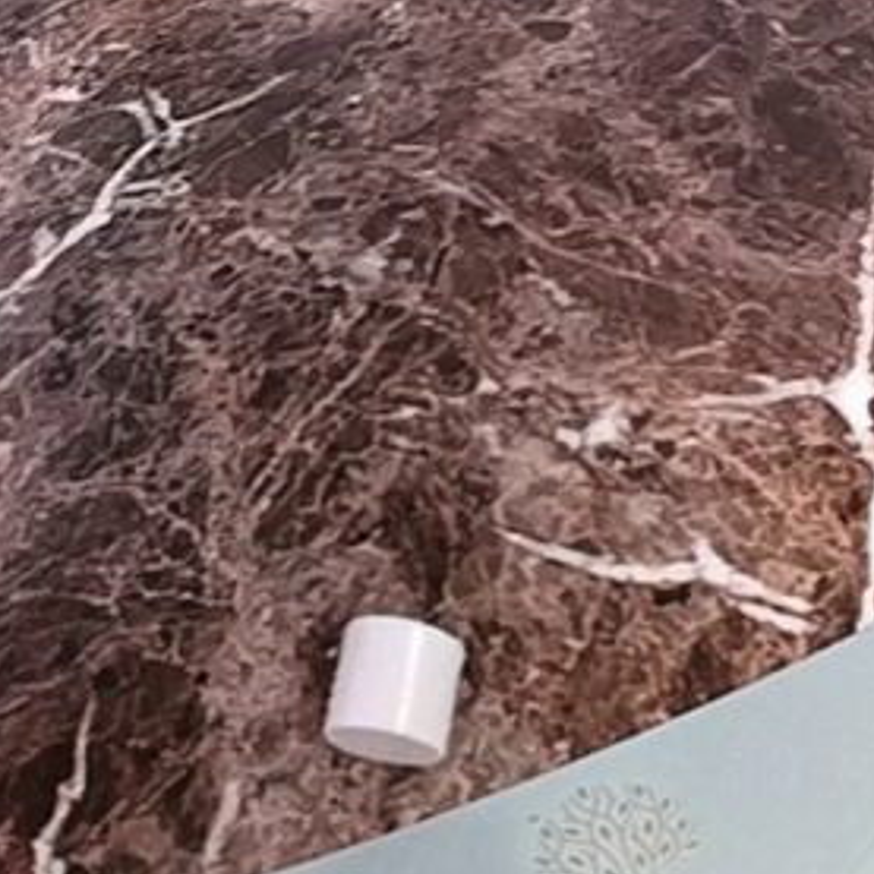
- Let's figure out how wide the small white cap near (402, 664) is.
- 2.2 cm
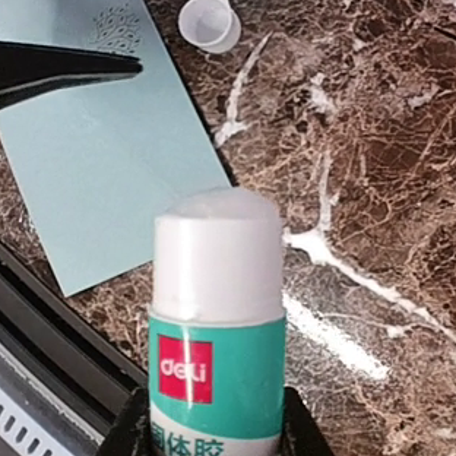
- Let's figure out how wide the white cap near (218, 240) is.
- 2.0 cm
